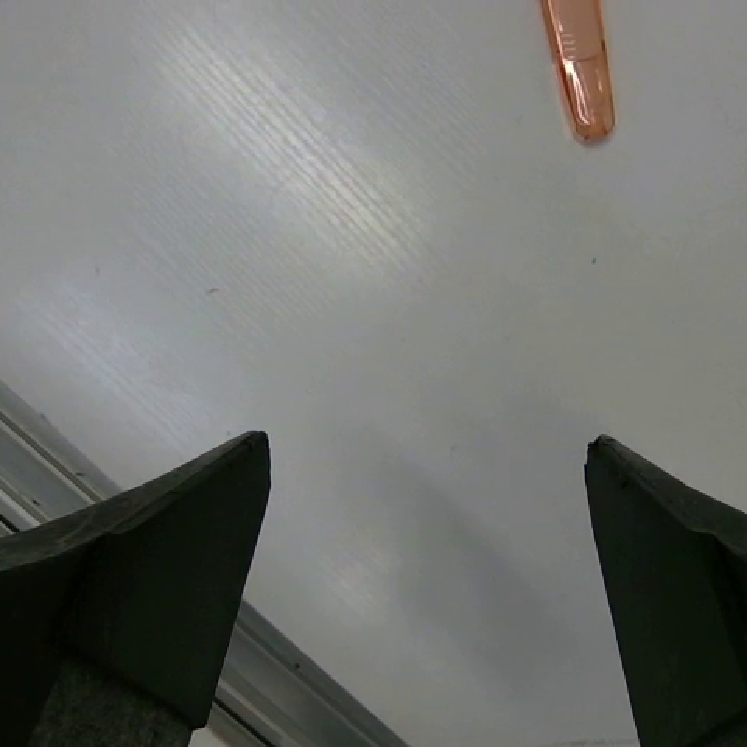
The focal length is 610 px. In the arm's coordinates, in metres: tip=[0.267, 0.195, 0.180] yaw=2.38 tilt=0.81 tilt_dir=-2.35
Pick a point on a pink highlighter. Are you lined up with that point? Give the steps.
Pink highlighter: at (576, 24)
Where the gripper would land if lowered vertically: (433, 387)
Error right in the picture ~ 0.068 m
Error up in the picture ~ 0.175 m
Picture right, in the arm's axes = (cos(yaw), sin(yaw)) = (cos(2.38), sin(2.38)) = (-0.724, 0.690)
Picture up, in the arm's axes = (-sin(yaw), cos(yaw)) = (-0.690, -0.724)
Move = error right * picture right + error up * picture up = 0.068 * (-0.724, 0.690) + 0.175 * (-0.690, -0.724) = (-0.170, -0.080) m
Goal = tip + move = (0.267, 0.195) + (-0.170, -0.080) = (0.097, 0.115) m
Length of the move = sqrt((-0.170)**2 + (-0.080)**2) = 0.188 m
Lined up (within 0.02 m)? 0.188 >= 0.02, so no
